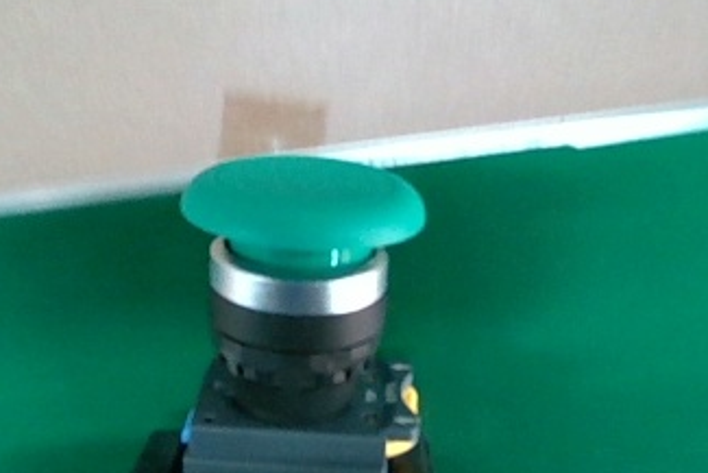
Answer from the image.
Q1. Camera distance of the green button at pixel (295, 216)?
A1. 13.3 centimeters

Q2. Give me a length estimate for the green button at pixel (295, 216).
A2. 3.8 centimeters

